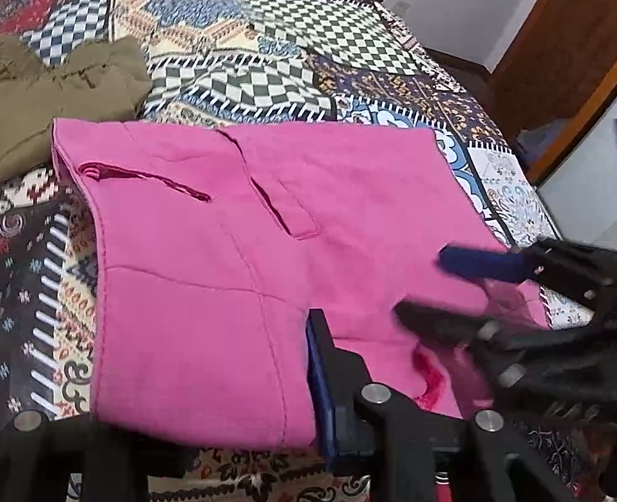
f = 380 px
Can you see whether the patchwork bedspread at pixel (257,32) or the spot at pixel (392,262) is farther from the camera? the patchwork bedspread at pixel (257,32)
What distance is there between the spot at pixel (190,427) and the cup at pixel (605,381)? not in view
Which is the more faraway one, the spot at pixel (542,36) or the spot at pixel (70,224)? the spot at pixel (542,36)
How far back from the lens is the spot at pixel (81,7)? 13.4 inches
